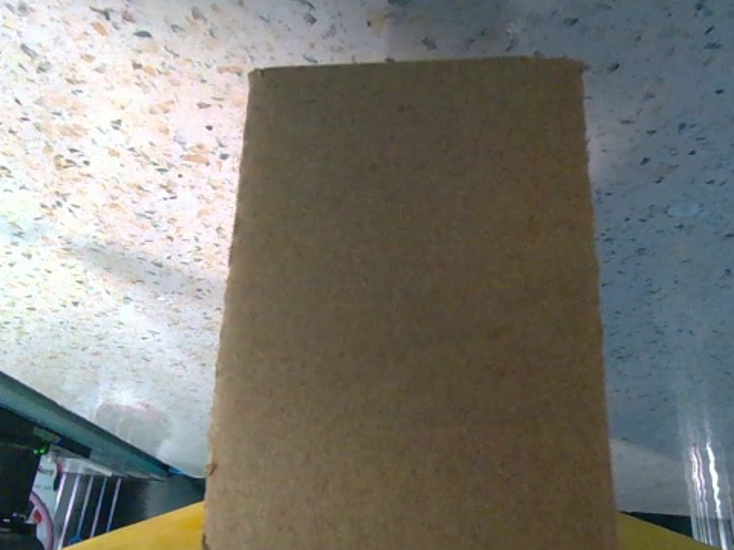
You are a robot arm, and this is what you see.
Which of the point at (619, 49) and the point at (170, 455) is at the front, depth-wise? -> point at (619, 49)
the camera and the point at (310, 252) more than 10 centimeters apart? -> no
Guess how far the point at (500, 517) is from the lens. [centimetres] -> 5.6
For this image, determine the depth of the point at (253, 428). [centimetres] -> 6.1
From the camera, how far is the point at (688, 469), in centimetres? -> 44.0
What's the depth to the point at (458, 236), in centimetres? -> 6.4
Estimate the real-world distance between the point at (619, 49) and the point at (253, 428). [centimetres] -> 9.0
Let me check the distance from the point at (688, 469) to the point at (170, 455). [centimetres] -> 46.1
